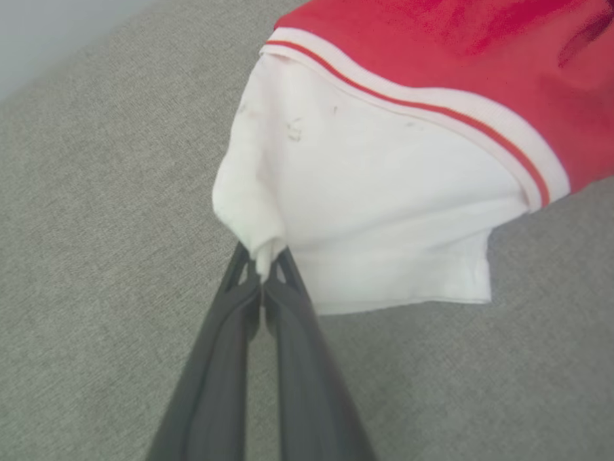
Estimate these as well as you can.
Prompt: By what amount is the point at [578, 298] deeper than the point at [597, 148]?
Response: 2.6 cm

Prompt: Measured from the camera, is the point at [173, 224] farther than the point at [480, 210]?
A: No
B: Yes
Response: B

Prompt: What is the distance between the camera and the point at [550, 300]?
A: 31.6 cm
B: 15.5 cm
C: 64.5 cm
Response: B

